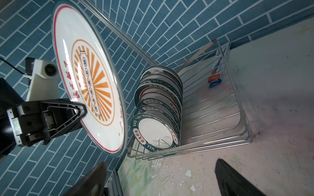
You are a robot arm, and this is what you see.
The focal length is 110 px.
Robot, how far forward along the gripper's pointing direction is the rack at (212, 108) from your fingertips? Roughly 25.7 cm.
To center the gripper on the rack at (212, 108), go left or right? For the rack at (212, 108), it's right.
